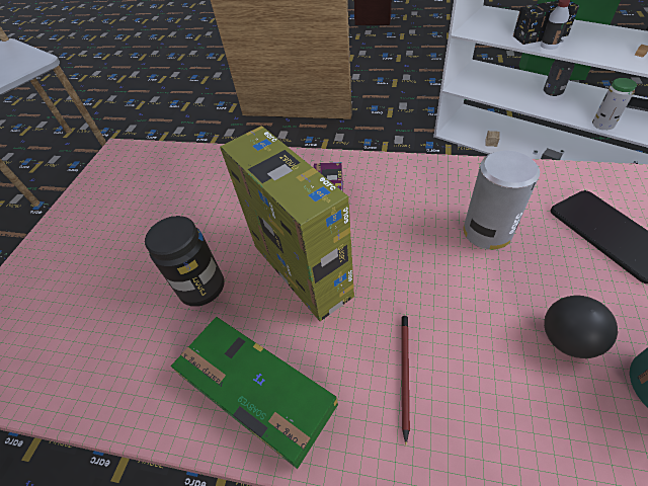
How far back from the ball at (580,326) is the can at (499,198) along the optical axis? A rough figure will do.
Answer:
3 inches
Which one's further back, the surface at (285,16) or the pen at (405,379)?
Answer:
the surface at (285,16)
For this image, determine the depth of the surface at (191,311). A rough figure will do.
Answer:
21 inches
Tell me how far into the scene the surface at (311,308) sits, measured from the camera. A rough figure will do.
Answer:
19 inches
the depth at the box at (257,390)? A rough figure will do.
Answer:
16 inches
